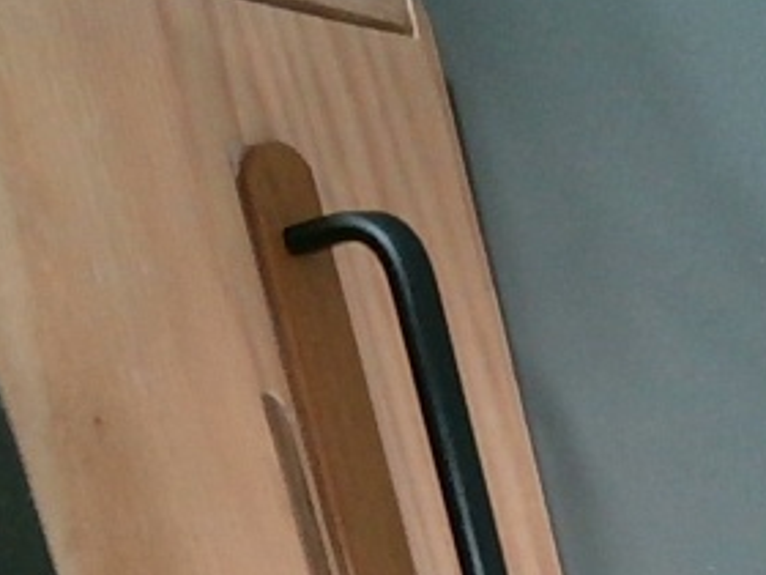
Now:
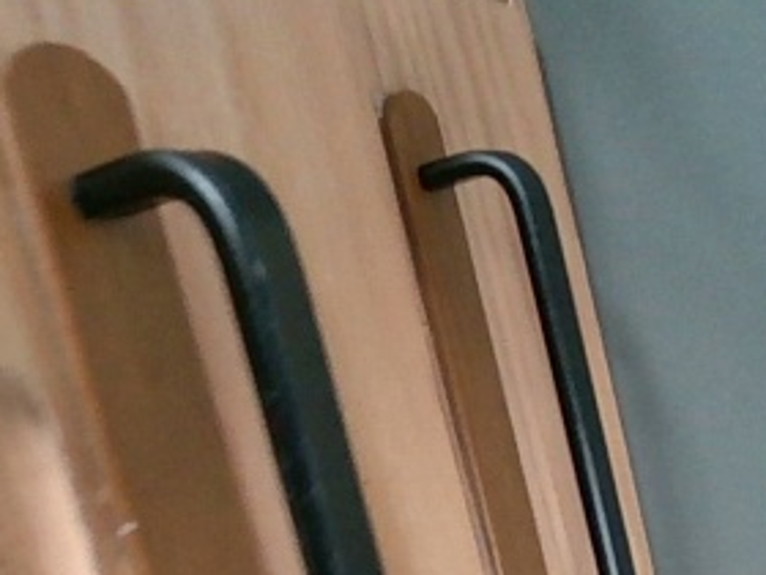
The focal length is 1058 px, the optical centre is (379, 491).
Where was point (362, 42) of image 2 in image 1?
[213, 90]
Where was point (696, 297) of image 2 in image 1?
[622, 354]
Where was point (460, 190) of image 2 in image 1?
[338, 251]
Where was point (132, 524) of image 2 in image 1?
out of view
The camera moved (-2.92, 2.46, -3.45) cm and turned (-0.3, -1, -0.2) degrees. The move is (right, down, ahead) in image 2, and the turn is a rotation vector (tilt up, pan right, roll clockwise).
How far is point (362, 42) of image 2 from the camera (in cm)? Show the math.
Match in image 1: (213, 90)
Lens distortion: small
Without the rotation = (213, 90) rotated by (0.3, 1, 0.2) degrees = (233, 84)
Disparity in x = 233 − 362 = -129 px
Pixels from centre = 233 − 379 = -146 px
Depth = (focal length × move right − pixels from centre × move ahead) / disparity = (1058 × (-2.92) − (-146) × (-3.45)) / (-129) = (-3089.36 − 503.7) / (-129) = -3593.06 / (-129) = 27.9 cm
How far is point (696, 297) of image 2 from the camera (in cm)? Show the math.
Match in image 1: (622, 354)
Lens distortion: small
Without the rotation = (622, 354) rotated by (0.3, 1, 0.2) degrees = (642, 349)
Disparity in x = 642 − 696 = -54 px
Pixels from centre = 642 − 379 = 263 px
Depth = (focal length × move right − pixels from centre × move ahead) / disparity = (1058 × (-2.92) − 263 × (-3.45)) / (-54) = (-3089.36 − (-907.35)) / (-54) = -2182.01 / (-54) = 40.4 cm
